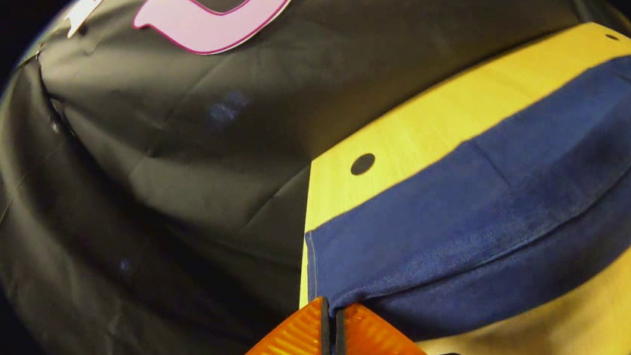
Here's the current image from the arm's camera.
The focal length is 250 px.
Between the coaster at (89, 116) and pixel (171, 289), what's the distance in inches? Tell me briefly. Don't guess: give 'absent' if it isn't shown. absent
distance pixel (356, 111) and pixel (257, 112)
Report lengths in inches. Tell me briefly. The distance separating pixel (356, 111) and pixel (257, 112) is roughly 9.1 inches.
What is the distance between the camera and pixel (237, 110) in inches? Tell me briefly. The depth of pixel (237, 110) is 20.9 inches.
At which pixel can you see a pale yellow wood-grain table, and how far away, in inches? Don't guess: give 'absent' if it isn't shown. (428, 126), 16.3 inches
